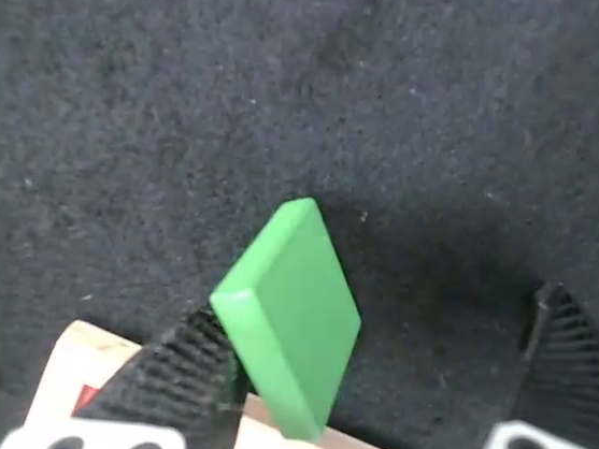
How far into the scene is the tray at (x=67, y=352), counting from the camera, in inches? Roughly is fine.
Approx. 5 in
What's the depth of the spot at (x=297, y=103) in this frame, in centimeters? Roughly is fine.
Approx. 11 cm
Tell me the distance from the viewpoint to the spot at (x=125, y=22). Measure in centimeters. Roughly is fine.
Approx. 10 cm
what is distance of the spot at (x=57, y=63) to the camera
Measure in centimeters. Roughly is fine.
Approx. 10 cm
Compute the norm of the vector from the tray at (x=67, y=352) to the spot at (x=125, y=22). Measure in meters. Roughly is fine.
Approx. 0.08 m
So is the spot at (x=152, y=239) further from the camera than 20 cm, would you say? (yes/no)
No
